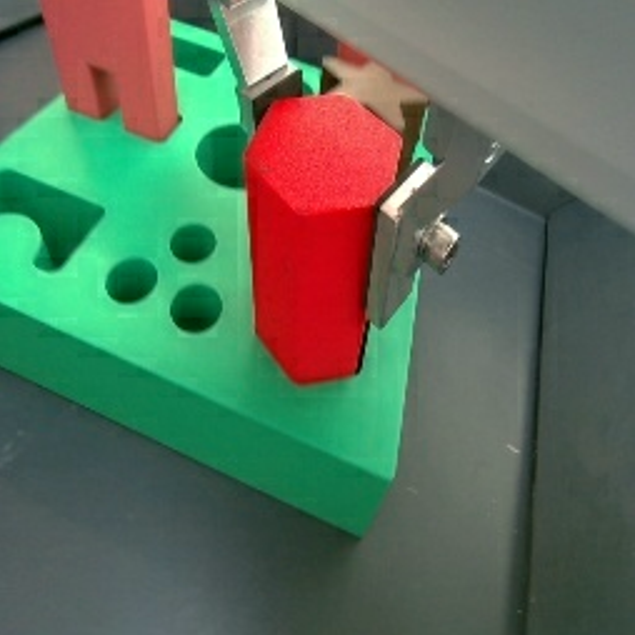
What distance is point (446, 428) from the camera at in centimetres? Just the number.
22
Checking: how far is point (343, 488) from my camera right now in centimetres? Just the number.
16
Measure point (116, 533) to point (506, 263), straight line. (Unit: centimetres) Just the number.
29
Point (103, 236) is further than point (66, 321) by how much in centimetres? Just the number.
3
Give me the range from the camera to point (506, 263). (Unit: centimetres) Just the number.
30
Give the depth of point (116, 533) relative to the camera. (Unit: centimetres) Just the number.
17
For this image, determine the depth of point (543, 448). (Unit: centimetres) Just the number.
21
